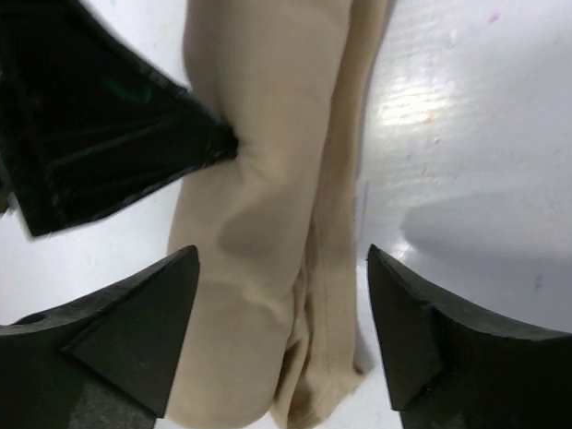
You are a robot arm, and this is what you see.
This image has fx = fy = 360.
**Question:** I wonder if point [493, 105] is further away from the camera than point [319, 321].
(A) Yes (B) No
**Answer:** (B) No

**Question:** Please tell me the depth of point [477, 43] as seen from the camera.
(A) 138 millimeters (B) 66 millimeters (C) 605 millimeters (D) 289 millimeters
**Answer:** (A) 138 millimeters

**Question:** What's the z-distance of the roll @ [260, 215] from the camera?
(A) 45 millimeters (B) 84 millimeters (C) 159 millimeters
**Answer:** (C) 159 millimeters

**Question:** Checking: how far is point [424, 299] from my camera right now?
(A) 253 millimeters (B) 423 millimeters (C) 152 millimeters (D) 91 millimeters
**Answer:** (D) 91 millimeters

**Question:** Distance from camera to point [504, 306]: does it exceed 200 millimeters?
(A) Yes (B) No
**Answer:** (B) No

